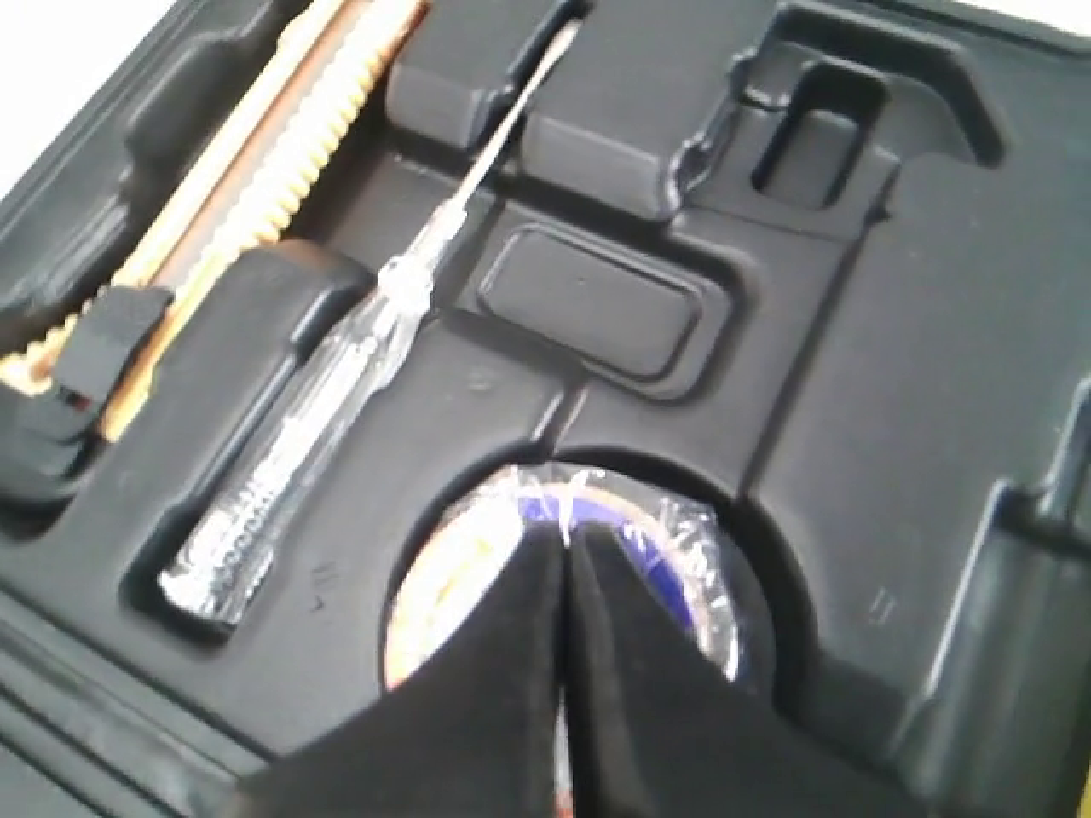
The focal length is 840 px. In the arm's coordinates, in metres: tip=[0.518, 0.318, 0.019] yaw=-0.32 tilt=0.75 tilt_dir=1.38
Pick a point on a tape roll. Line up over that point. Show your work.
Tape roll: at (682, 546)
Where the gripper would land: (557, 613)
Offset right in the image ≈ 0.018 m
Offset up in the image ≈ 0.007 m
Image right, in the arm's axes = (cos(yaw), sin(yaw)) = (cos(-0.32), sin(-0.32)) = (0.949, -0.315)
Image up, in the arm's axes = (-sin(yaw), cos(yaw)) = (0.315, 0.949)
Move = offset right × image right + offset up × image up = 0.018 × (0.949, -0.315) + 0.007 × (0.315, 0.949) = (0.019, 0.001) m
Target = tip + move = (0.518, 0.318) + (0.019, 0.001) = (0.537, 0.319) m
Length of the move = √(0.019² + 0.001²) = 0.019 m
Lined up before the move (within 0.02 m)? 0.019 < 0.02, so yes
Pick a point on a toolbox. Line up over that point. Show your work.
Toolbox: at (921, 307)
Where the gripper would land: (557, 613)
Offset right in the image ≈ 0.059 m
Offset up in the image ≈ 0.049 m
Image right, in the arm's axes = (cos(yaw), sin(yaw)) = (cos(-0.32), sin(-0.32)) = (0.949, -0.315)
Image up, in the arm's axes = (-sin(yaw), cos(yaw)) = (0.315, 0.949)
Move = offset right × image right + offset up × image up = 0.059 × (0.949, -0.315) + 0.049 × (0.315, 0.949) = (0.071, 0.028) m
Target = tip + move = (0.518, 0.318) + (0.071, 0.028) = (0.589, 0.346) m
Length of the move = √(0.071² + 0.028²) = 0.076 m
Lined up before the move (within 0.02 m)? 0.076 ≥ 0.02, so no
